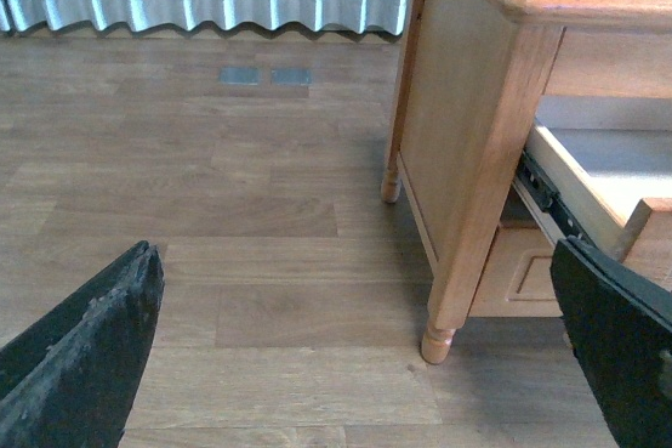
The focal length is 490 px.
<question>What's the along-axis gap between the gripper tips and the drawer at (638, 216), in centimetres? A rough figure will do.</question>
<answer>~17 centimetres.</answer>
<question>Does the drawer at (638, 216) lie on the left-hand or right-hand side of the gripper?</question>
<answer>Right.</answer>
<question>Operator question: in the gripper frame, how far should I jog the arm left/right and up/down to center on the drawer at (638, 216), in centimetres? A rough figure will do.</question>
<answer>Right 20 centimetres, down 12 centimetres.</answer>
